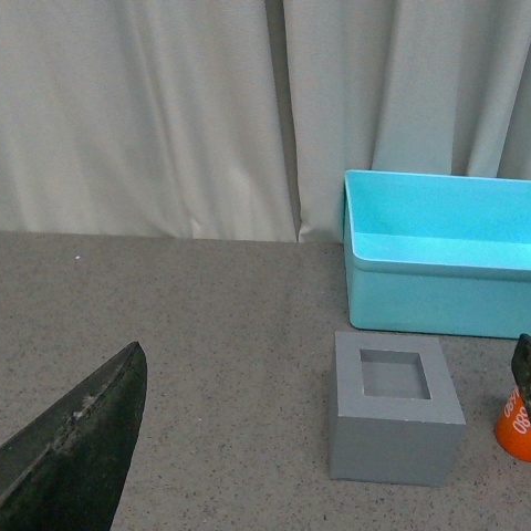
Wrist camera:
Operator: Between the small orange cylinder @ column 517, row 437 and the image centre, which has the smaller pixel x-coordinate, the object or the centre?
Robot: the centre
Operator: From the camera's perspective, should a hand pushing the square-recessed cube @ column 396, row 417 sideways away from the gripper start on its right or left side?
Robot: left
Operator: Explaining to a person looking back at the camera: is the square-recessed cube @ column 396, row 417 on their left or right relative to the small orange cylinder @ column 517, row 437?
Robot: right
